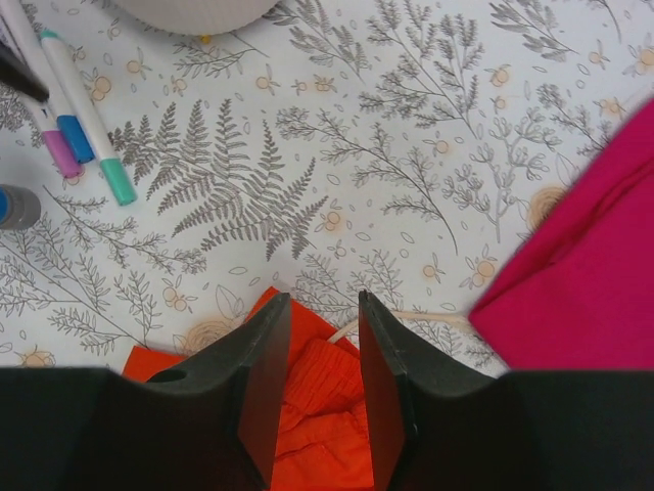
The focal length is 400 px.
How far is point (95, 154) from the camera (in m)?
0.27
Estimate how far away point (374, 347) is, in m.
0.10
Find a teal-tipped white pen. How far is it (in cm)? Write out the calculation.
Pixel: (57, 53)
Opposite edges: (46, 29), (128, 203)
Apparent size = sqrt((128 - 46)^2 + (203 - 29)^2) = 192 px
Actual size ≈ 12.8 cm
Depth = focal length * actual size / apparent size = 400 * 12.8 / 192 = 26.7 cm
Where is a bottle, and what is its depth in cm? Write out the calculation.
Pixel: (18, 204)
Opposite edges: (20, 187), (20, 228)
Apparent size = 228 - 187 = 41 px
Actual size ≈ 2.7 cm
Depth = focal length * actual size / apparent size = 400 * 2.7 / 41 = 26.3 cm
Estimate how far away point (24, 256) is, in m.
0.27
